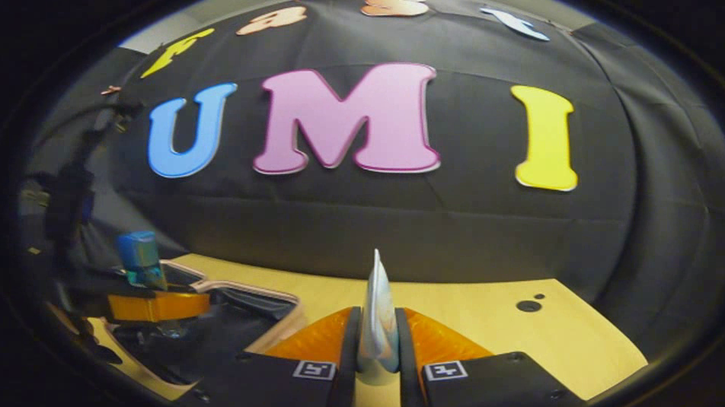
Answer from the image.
Prompt: Give the depth of the surface at [247, 224] relative to the camera. Answer in cm.
Response: The surface at [247, 224] sits about 56.9 cm away.

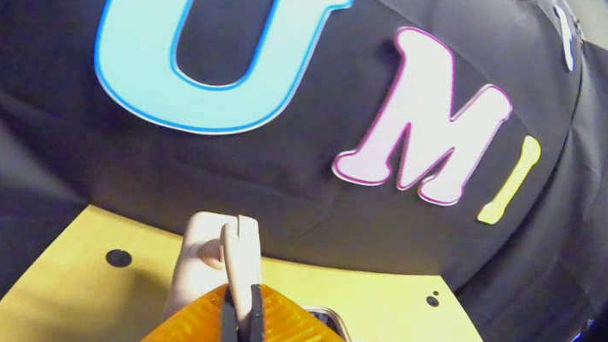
Prompt: Give the depth of the surface at [137, 175] relative to the camera. Answer in cm.
Response: The surface at [137, 175] sits about 41.2 cm away.

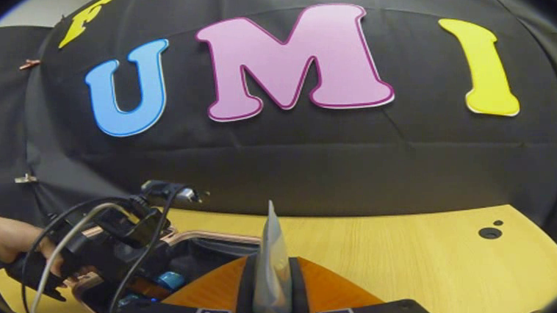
Prompt: Give the depth of the surface at [434, 181] relative to the camera. Answer in cm.
Response: The surface at [434, 181] sits about 45.0 cm away.

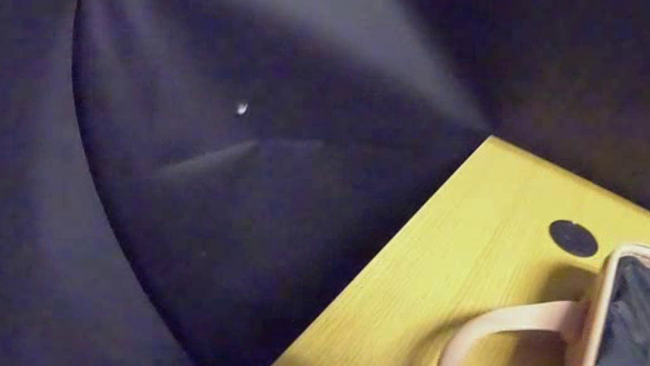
Prompt: Give the depth of the surface at [434, 220] relative to the camera. Answer in cm.
Response: The surface at [434, 220] sits about 33.8 cm away.

